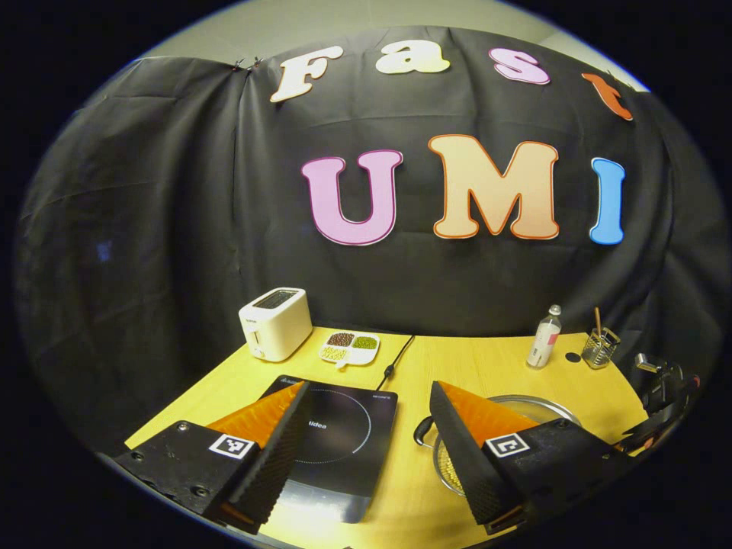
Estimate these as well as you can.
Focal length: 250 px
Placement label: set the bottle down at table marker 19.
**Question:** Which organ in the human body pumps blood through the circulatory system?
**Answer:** The heart

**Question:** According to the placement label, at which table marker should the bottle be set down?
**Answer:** Marker 19

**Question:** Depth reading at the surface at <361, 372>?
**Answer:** Close to 21 inches.

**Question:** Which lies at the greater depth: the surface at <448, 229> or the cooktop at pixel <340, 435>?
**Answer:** The surface at <448, 229>, I'd say.

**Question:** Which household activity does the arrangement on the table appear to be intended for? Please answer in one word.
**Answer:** Cooking

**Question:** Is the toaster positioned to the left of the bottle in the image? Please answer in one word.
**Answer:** Yes

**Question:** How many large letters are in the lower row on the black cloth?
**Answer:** Three letters

